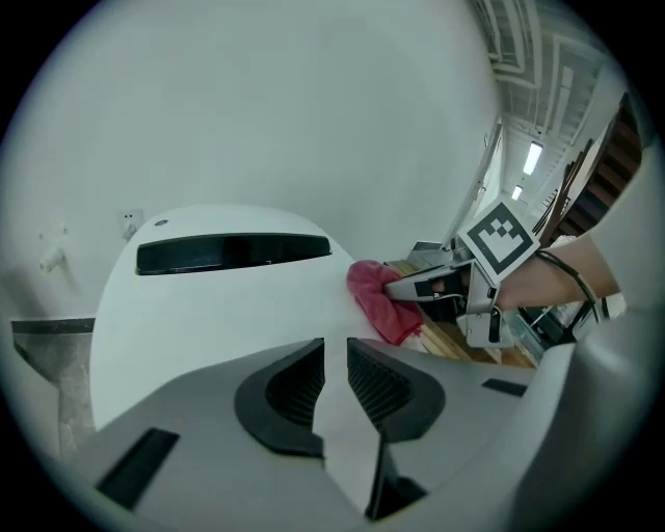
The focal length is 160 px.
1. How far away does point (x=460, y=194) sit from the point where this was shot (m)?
About 1.260 m from the camera.
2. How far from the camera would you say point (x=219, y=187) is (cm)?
Estimated at 34.3 cm.
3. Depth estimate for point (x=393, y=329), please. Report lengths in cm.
That's 19.7 cm.
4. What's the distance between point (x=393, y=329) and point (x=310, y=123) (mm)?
Roughly 552 mm in a straight line.
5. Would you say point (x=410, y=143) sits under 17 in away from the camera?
No.
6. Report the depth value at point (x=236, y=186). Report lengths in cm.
It's 36.8 cm away.
